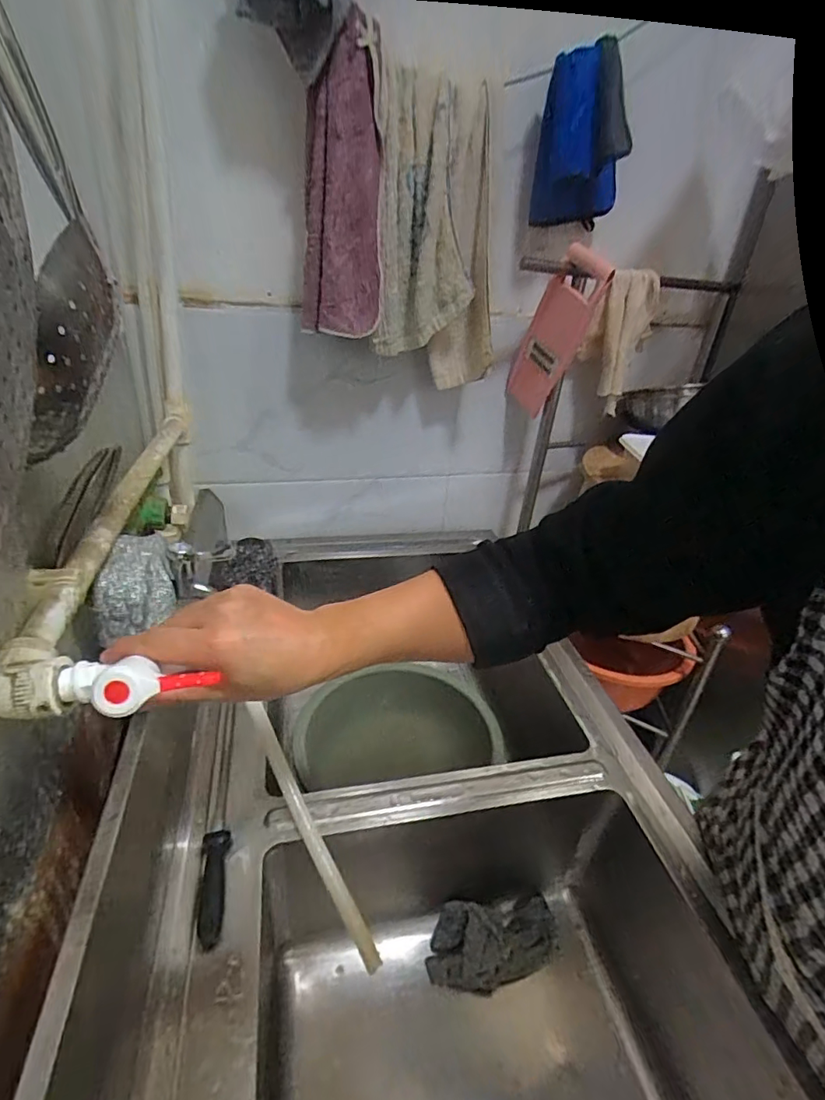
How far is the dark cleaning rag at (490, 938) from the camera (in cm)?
67.0
